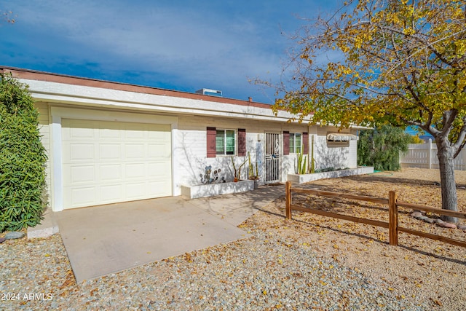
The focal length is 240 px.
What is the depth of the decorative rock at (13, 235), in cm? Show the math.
Endpoints: (4, 235), (24, 234)
True size ~ 33.0 cm
Size in pixels = sqrt((24 - 4)**2 + (235 - 234)**2) = 20 px
Depth = focal length * true size / size in pixels = 240 * 33.0 / 20 = 396.0 cm
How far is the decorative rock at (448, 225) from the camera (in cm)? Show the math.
Endpoints: (436, 223), (457, 227)
True size ~ 39.0 cm
Size in pixels = sqrt((457 - 436)**2 + (227 - 223)**2) = 21 px
Depth = focal length * true size / size in pixels = 240 * 39.0 / 21 = 445.7 cm
